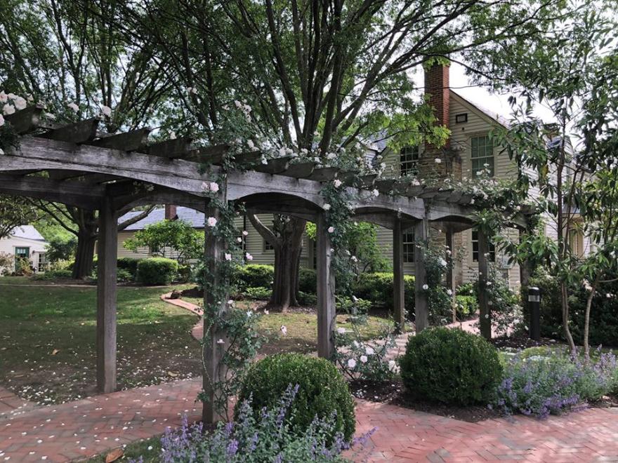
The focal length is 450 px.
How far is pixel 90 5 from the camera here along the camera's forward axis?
9164mm

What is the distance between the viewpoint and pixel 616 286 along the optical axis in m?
7.73

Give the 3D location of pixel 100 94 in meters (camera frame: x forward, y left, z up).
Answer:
(12.66, 5.83, 3.83)

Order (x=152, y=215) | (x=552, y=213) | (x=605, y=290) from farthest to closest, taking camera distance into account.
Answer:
(x=152, y=215)
(x=605, y=290)
(x=552, y=213)

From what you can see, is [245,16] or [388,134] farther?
[388,134]

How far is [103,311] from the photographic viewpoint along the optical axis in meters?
5.15

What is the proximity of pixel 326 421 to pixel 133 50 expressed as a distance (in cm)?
1033

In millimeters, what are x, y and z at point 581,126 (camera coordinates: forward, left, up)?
(5406, -3251, 1251)

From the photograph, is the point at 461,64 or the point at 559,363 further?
the point at 461,64

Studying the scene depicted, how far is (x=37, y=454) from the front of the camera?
3486 mm

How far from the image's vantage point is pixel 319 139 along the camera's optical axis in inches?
398

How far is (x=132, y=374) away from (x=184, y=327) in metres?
3.36

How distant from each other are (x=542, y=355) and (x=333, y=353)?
3238 millimetres

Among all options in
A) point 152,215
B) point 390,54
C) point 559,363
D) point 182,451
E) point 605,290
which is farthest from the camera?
point 152,215

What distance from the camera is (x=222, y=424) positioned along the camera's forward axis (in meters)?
3.02

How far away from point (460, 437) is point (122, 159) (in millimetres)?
3656

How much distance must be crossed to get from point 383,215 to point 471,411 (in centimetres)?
389

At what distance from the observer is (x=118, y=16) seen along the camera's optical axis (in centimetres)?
882

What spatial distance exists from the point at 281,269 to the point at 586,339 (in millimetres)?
7368

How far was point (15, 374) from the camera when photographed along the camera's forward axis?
5906 mm

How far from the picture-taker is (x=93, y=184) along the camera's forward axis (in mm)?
5148

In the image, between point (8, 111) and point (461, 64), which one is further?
point (461, 64)

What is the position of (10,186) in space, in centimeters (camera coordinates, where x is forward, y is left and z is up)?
(452, 297, 45)
